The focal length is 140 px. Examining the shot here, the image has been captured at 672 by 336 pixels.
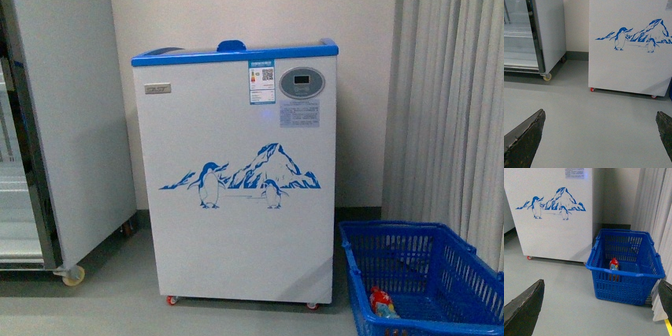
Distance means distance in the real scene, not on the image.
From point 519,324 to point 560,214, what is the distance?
76.4 centimetres

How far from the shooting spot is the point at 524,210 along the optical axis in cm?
80.8

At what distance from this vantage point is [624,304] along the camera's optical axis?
74.1 centimetres

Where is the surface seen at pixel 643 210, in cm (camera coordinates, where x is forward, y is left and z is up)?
(98.7, -39.4, 29.3)

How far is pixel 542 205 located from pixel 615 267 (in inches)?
22.64

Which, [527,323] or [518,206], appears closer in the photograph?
[527,323]

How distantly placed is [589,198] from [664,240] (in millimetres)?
412

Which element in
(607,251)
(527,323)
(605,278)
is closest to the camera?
(527,323)

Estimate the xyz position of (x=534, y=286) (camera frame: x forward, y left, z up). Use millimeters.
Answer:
(89, 34, -22)

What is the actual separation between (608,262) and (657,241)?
0.403m

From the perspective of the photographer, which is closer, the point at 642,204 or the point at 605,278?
the point at 605,278

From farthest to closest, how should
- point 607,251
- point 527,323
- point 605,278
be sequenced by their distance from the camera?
point 607,251, point 605,278, point 527,323

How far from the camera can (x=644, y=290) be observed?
2.128 ft

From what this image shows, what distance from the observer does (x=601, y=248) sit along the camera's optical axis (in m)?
0.896

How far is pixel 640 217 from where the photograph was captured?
1063mm

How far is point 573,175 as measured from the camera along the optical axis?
67.1 centimetres

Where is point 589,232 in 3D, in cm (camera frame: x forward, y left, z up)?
(81.4, -1.1, 11.5)

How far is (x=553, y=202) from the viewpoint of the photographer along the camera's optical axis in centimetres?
75.6

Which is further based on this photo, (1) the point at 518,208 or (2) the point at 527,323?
(1) the point at 518,208

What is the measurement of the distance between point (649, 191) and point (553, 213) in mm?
603

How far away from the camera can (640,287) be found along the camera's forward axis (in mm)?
653

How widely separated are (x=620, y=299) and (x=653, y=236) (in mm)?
394

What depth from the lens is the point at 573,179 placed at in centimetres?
67.9
